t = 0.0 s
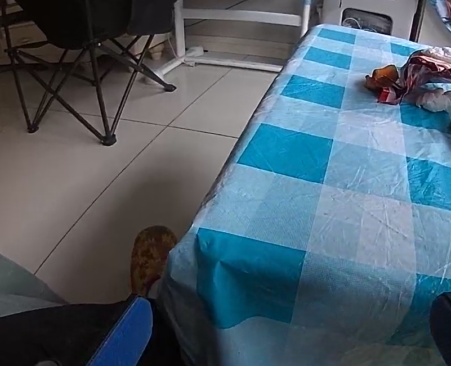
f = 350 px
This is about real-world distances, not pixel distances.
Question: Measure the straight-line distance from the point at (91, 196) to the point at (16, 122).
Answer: 27.9 inches

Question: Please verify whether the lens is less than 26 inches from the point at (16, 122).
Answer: no

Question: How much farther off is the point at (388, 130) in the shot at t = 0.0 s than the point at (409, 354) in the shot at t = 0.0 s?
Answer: 3.6 inches

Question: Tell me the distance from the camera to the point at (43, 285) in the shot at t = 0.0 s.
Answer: 18.7 inches

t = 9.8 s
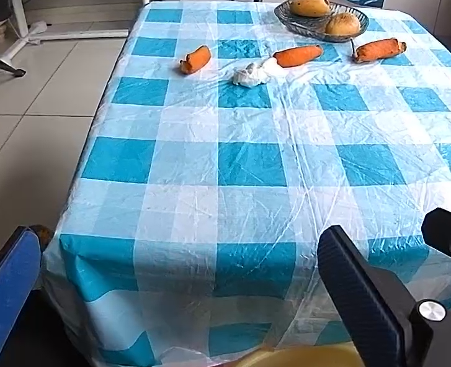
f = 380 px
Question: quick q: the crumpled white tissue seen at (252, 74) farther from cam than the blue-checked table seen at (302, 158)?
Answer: yes

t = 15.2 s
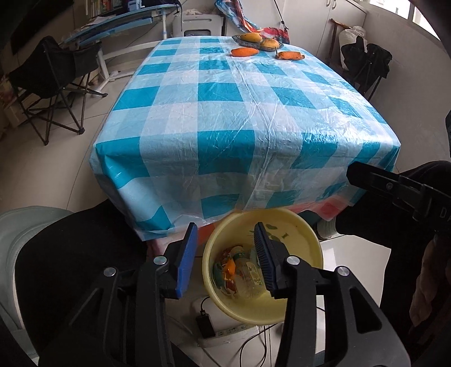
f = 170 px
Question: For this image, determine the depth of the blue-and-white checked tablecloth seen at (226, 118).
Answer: 6.5 inches

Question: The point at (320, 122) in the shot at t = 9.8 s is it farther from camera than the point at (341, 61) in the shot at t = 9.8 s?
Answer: no

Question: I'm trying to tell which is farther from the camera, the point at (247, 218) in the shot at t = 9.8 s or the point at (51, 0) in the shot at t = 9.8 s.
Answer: the point at (51, 0) in the shot at t = 9.8 s

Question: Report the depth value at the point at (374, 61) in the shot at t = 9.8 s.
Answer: 18.2 inches

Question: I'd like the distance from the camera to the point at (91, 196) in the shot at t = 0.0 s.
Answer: 33.9 inches

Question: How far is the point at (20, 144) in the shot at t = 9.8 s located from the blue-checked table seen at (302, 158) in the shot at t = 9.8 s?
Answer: 35.6 inches

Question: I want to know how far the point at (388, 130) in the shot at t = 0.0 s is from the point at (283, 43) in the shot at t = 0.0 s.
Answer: 53.1 inches

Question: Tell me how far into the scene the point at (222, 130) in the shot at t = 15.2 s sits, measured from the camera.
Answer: 6.1 inches

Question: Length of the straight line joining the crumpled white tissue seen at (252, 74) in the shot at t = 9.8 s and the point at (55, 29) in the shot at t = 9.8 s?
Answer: 57.5 inches

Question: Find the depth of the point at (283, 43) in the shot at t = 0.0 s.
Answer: 57.4 inches

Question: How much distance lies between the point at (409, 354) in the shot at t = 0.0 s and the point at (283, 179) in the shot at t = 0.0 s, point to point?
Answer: 5.0 inches

